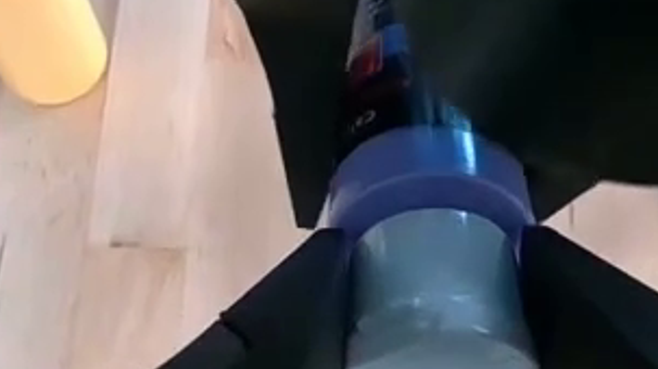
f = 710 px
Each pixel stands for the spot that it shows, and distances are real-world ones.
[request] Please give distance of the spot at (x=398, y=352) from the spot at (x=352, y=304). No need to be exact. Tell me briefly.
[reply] About 1 cm apart.
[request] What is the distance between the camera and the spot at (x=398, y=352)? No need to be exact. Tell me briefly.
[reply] Roughly 9 cm from the viewpoint.
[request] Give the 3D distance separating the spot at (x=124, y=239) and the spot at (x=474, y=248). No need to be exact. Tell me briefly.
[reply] 25 cm
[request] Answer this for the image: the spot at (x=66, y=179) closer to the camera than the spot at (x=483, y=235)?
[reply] Nope
